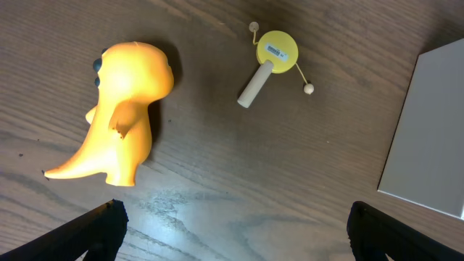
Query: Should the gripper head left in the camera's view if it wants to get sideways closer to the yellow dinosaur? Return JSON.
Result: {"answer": "yes"}
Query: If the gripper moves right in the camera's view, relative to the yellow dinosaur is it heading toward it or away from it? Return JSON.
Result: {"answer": "away from it"}
